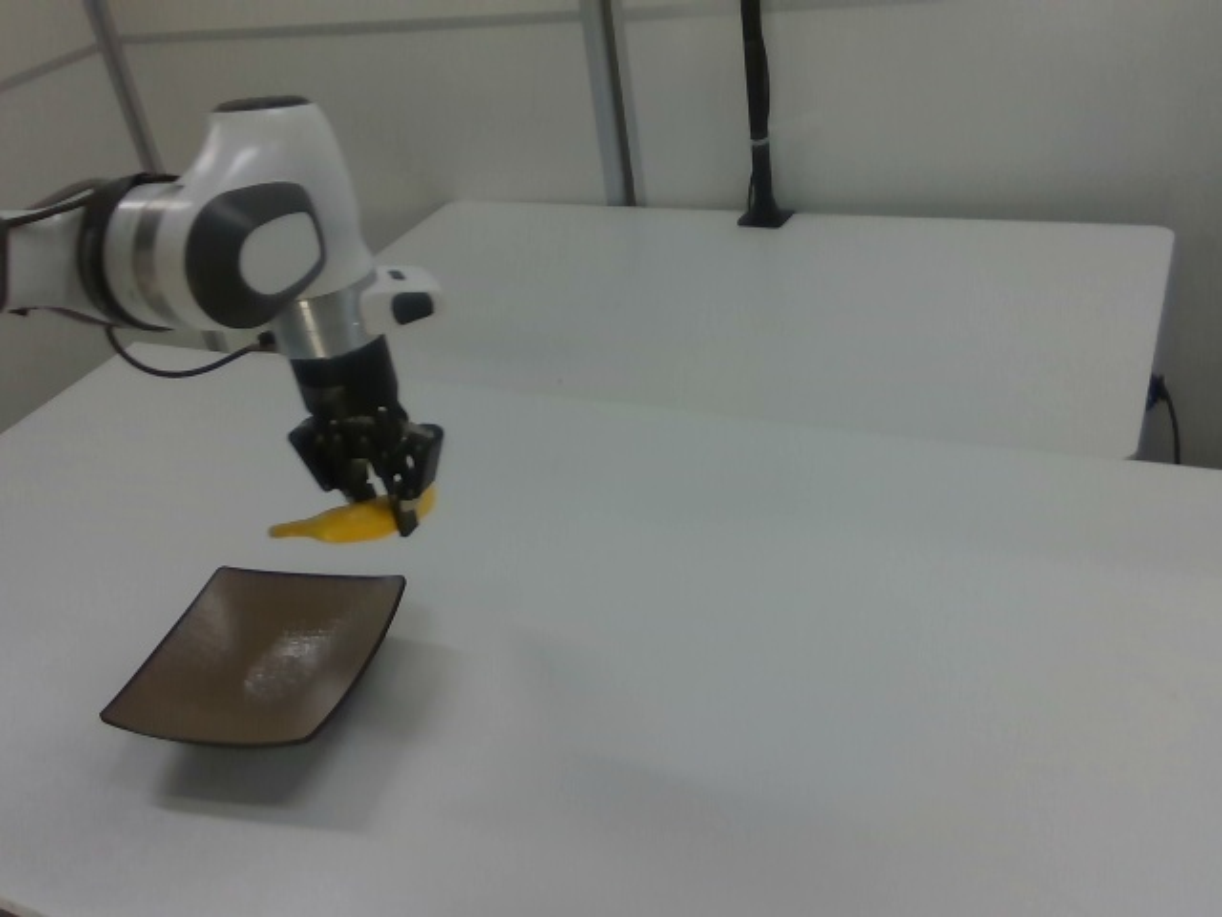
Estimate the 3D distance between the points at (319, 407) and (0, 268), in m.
0.24
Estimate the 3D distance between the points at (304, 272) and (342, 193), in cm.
7.9
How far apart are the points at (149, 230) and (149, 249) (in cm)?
1.2
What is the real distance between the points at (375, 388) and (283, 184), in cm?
17.5
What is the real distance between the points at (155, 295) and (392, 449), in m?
0.23
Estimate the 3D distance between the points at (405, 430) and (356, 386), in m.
0.06
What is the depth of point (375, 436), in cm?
91.1
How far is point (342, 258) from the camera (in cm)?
82.8
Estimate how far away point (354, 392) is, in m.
0.87
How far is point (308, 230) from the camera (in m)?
0.77
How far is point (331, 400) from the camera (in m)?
0.87
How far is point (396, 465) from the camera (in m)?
0.93
